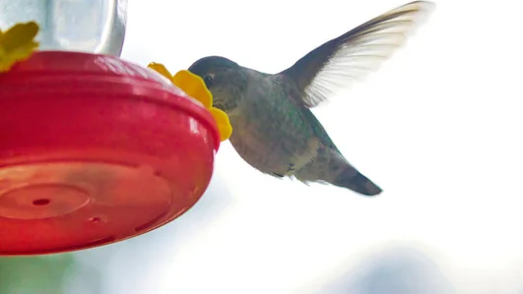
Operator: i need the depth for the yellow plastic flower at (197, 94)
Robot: Roughly 338 millimetres from the viewpoint.
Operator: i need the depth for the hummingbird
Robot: Roughly 484 millimetres from the viewpoint.
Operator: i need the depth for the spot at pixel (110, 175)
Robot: Roughly 316 millimetres from the viewpoint.
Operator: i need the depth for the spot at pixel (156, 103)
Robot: Roughly 310 millimetres from the viewpoint.
